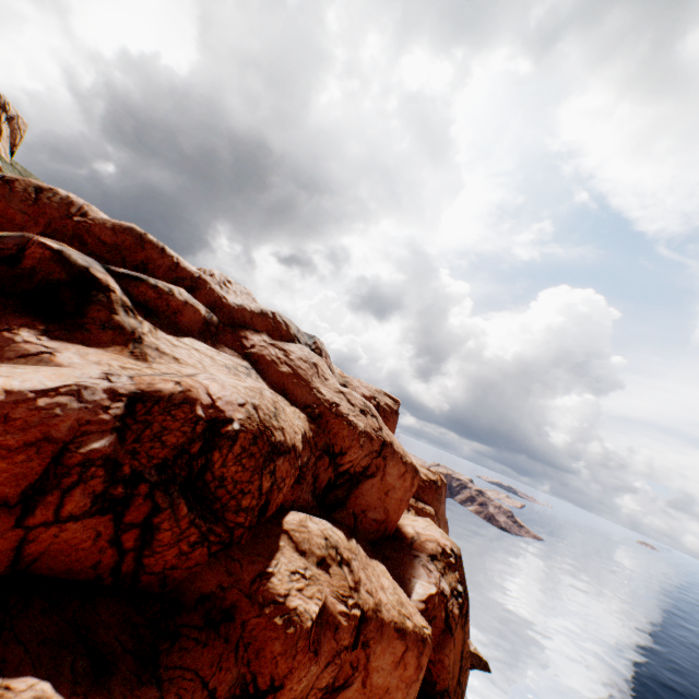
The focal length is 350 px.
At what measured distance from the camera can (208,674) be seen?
47.1ft

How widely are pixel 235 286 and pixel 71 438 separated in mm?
29746

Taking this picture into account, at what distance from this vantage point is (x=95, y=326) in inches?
793

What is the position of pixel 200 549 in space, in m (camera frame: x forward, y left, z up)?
(16.36, 6.98, -9.38)

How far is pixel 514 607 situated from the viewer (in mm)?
67438

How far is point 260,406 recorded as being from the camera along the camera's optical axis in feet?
67.5

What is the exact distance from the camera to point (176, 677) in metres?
13.1

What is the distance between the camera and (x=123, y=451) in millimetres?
14805

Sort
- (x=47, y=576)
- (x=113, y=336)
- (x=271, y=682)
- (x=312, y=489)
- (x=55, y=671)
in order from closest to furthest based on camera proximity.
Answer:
(x=55, y=671) < (x=47, y=576) < (x=271, y=682) < (x=113, y=336) < (x=312, y=489)

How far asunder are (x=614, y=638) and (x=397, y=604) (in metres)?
82.1

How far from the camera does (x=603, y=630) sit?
241 ft

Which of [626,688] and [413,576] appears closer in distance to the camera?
[413,576]

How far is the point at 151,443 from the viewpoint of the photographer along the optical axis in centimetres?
1540

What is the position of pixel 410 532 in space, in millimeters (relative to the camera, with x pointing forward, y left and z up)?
(37156, -6444, -19449)

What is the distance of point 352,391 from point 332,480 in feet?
32.7

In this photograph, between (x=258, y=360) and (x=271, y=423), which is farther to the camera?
(x=258, y=360)

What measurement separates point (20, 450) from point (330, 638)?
16401mm

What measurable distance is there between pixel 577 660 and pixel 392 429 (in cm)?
5246

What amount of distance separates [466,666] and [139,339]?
43129 millimetres

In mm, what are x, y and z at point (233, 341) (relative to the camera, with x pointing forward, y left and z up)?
(30062, 10005, 705)

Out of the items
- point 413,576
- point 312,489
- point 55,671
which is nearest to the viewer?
point 55,671

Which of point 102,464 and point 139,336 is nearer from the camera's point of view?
point 102,464

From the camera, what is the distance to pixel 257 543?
1889 centimetres
